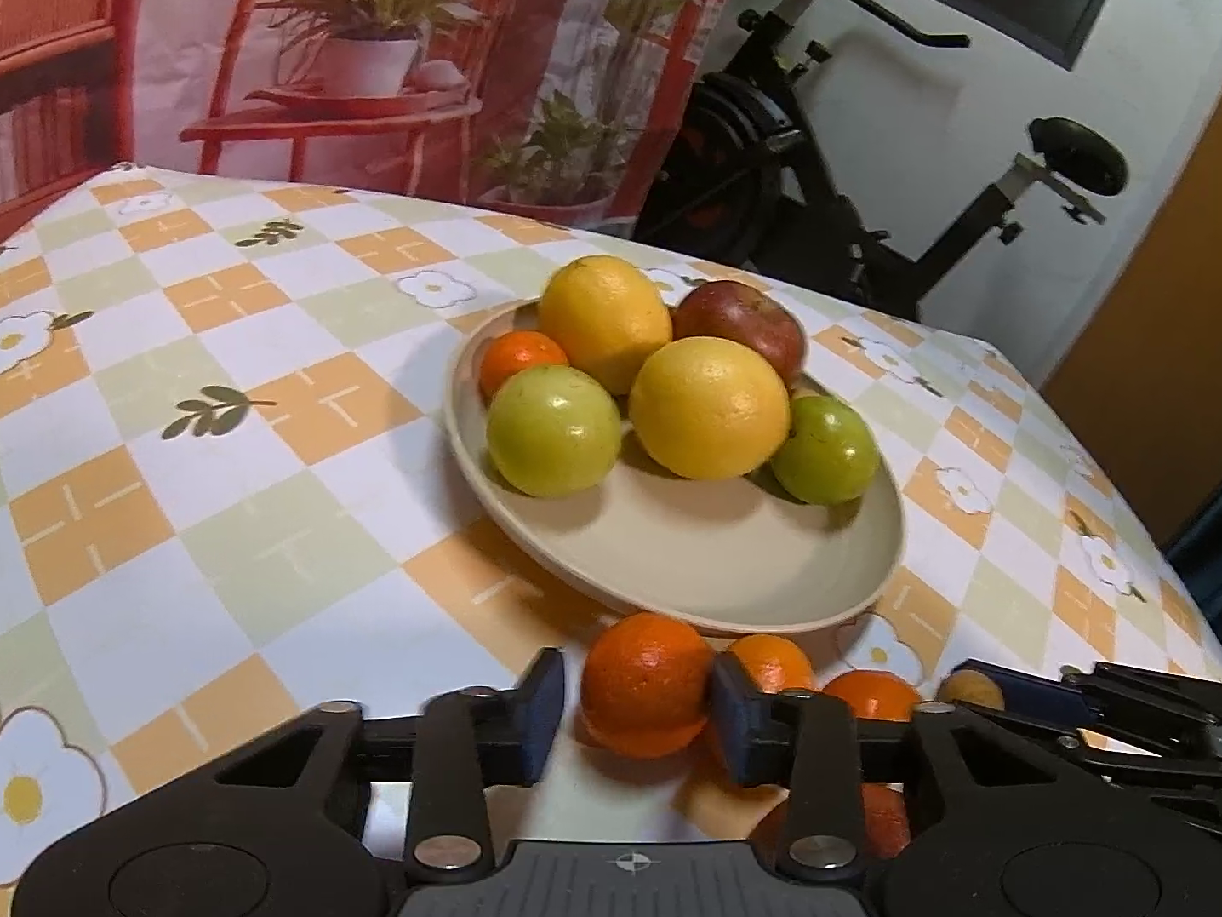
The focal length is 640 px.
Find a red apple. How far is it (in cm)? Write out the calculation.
Pixel: (721, 309)
Edges: (682, 300), (805, 350)
Size in pixels = sqrt((805 - 682)**2 + (350 - 300)**2) = 133 px
Actual size ~ 6.0 cm
Depth = focal length * actual size / size in pixels = 640 * 6.0 / 133 = 28.9 cm
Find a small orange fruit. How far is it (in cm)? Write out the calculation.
Pixel: (512, 352)
Edges: (478, 375), (553, 340)
Size in pixels = sqrt((553 - 478)**2 + (375 - 340)**2) = 83 px
Actual size ~ 3.3 cm
Depth = focal length * actual size / size in pixels = 640 * 3.3 / 83 = 25.4 cm
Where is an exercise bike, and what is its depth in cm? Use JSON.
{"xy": [716, 202], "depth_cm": 125.5}
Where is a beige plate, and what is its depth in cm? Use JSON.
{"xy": [721, 555], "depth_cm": 23.7}
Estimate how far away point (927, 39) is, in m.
0.982
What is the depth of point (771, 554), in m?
0.247
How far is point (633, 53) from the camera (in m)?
0.918
